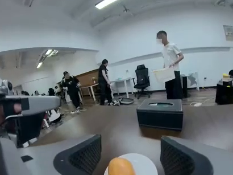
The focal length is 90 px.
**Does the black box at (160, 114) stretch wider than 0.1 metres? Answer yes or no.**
Yes

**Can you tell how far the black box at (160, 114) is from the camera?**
About 36.3 centimetres

